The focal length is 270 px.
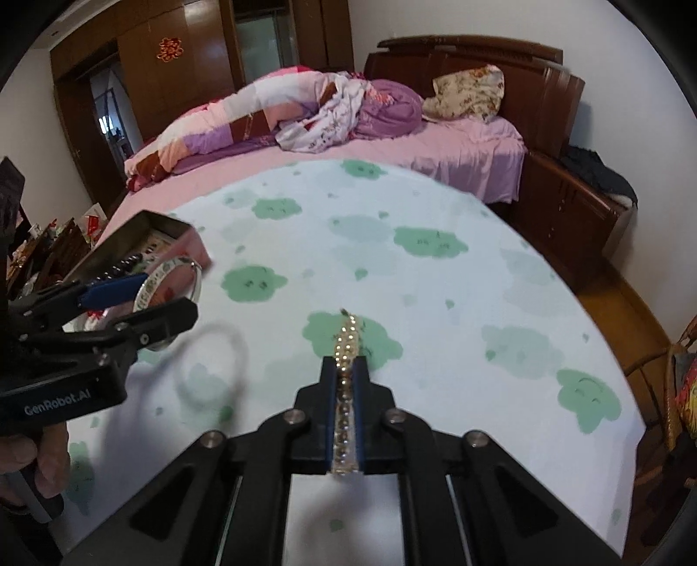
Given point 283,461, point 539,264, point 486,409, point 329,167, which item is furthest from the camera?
point 329,167

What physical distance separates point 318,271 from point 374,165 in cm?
20.4

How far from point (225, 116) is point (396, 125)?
0.70 metres

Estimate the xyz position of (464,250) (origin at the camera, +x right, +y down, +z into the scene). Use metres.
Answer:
(0.112, -0.043, 0.220)

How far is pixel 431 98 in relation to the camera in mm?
1102

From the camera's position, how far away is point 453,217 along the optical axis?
0.25 meters

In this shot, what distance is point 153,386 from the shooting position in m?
0.17

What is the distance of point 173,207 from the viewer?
27.95 inches

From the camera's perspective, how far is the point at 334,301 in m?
0.20

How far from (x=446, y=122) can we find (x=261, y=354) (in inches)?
54.56

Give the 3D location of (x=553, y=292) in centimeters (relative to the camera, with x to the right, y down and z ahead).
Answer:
(18.2, -0.4, 17.4)

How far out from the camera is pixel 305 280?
22.4 cm

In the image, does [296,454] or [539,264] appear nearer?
[296,454]

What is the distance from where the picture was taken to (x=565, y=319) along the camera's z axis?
0.509 feet

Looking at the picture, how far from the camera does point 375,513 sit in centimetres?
10.5

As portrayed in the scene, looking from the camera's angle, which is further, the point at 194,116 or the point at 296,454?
the point at 194,116

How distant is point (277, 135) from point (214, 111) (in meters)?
0.32

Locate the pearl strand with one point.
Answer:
(347,348)
